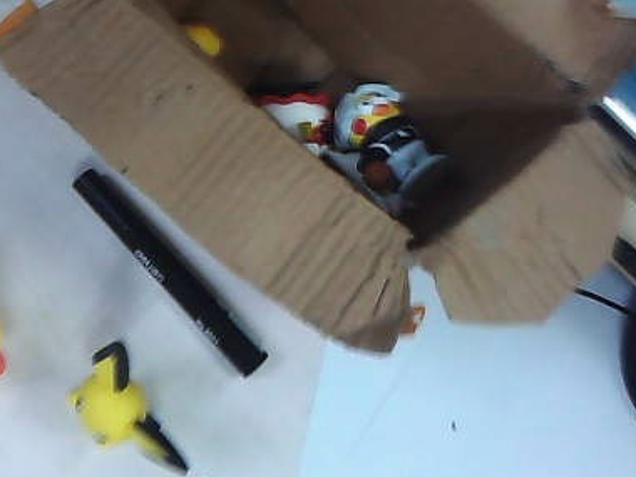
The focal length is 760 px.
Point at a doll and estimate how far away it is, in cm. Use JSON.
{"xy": [387, 153], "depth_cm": 39.7}
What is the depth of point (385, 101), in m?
0.41
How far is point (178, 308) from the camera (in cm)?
41.1
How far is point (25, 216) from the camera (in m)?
0.40
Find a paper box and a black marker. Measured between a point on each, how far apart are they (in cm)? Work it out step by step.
Paper box: at (220, 174), depth ≈ 31.2 cm
Black marker: at (168, 268), depth ≈ 40.1 cm
Gap in the image plane ≈ 5.7 cm
Depth gap = 40.1 − 31.2 = 8.9 cm
Straight-line distance = √(gap in the image plane² + depth gap²) = √(5.7² + 8.9²) = 10.6 cm
